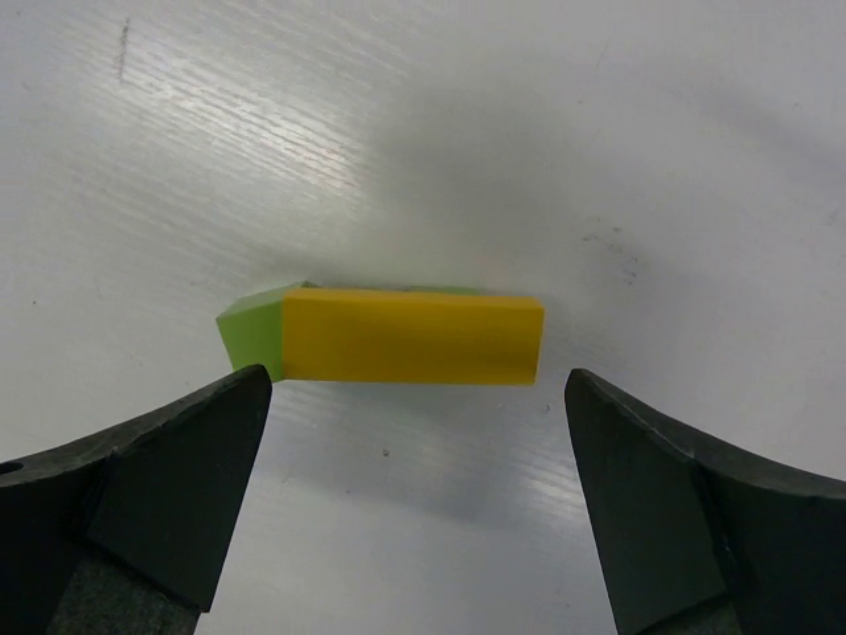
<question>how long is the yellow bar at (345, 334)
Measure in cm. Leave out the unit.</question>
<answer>7.4</answer>
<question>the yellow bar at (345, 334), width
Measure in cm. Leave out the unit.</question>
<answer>2.6</answer>
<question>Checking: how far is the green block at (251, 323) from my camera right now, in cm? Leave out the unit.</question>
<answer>15.6</answer>
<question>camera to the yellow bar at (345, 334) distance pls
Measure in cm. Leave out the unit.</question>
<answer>14.9</answer>
